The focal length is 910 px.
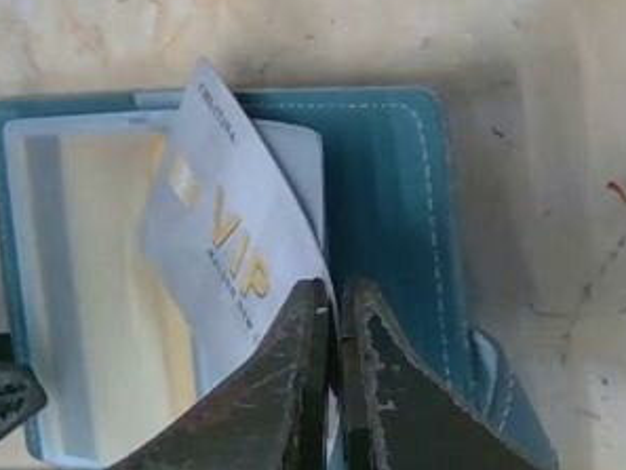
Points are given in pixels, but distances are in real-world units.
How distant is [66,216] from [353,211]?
94 mm

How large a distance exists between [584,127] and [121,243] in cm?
11.5

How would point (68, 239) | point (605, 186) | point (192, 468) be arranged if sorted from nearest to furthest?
1. point (192, 468)
2. point (605, 186)
3. point (68, 239)

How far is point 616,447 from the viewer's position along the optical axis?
0.568ft

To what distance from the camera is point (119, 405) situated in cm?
23.5

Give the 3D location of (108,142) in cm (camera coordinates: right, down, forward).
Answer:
(-4.8, -2.2, 21.8)

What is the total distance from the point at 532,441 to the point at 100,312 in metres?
0.111

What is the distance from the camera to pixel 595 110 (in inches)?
6.32

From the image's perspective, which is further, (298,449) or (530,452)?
(530,452)

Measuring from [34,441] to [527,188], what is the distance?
15.8cm

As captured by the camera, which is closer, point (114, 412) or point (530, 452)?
point (530, 452)

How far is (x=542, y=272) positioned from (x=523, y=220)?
11 mm

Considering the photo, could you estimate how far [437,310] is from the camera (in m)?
0.167

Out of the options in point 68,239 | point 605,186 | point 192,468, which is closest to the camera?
point 192,468

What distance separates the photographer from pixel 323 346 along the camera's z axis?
115mm

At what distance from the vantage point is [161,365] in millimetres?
224

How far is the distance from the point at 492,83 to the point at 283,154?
0.137 feet

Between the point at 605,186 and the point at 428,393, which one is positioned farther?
the point at 605,186

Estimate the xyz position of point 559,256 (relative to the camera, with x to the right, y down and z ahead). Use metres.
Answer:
(0.047, 0.004, 0.171)

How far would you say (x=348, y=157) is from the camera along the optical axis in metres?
0.168

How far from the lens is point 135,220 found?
0.714 feet

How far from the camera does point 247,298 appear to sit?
0.185 metres

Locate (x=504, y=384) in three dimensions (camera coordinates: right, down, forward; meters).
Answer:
(0.038, 0.029, 0.179)
